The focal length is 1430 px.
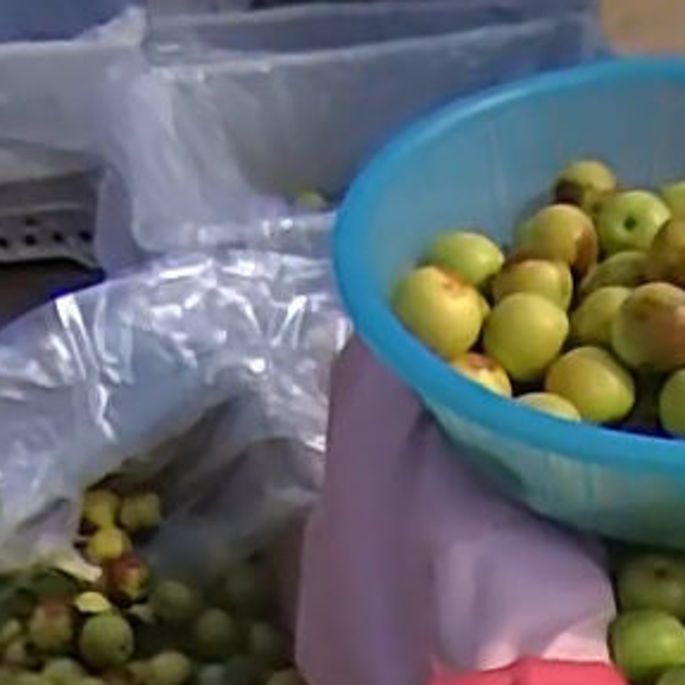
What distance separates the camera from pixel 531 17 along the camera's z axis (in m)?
1.346

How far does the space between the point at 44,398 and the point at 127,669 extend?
0.205 m

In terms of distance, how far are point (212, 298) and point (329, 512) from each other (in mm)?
386

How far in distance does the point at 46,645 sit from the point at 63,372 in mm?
190

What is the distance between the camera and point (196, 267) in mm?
1051

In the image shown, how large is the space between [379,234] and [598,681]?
0.280 m

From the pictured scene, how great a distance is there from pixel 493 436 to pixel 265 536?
1.597 ft

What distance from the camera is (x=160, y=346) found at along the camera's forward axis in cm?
101.9

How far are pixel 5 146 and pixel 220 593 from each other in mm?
691

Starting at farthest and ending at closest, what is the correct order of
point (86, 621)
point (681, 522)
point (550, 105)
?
1. point (86, 621)
2. point (550, 105)
3. point (681, 522)

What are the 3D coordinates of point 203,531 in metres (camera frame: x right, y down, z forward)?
(-0.098, 0.134, 1.004)

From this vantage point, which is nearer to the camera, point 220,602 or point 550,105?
point 550,105

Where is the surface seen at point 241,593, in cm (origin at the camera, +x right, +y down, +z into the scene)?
(-7.2, 17.8, 100.2)

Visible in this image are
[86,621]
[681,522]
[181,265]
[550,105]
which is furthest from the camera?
[181,265]

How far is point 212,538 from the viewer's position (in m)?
1.002

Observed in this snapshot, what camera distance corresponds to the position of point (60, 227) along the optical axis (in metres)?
1.559

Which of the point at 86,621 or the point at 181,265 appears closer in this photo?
the point at 86,621

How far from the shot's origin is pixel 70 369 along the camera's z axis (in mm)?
1002

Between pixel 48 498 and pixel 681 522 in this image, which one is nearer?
pixel 681 522

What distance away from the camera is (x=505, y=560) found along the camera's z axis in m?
0.550

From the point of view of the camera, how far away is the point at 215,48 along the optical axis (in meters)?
1.368

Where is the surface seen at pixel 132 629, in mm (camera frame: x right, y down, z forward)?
(-140, 191, 946)

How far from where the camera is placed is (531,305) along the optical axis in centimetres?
57.6
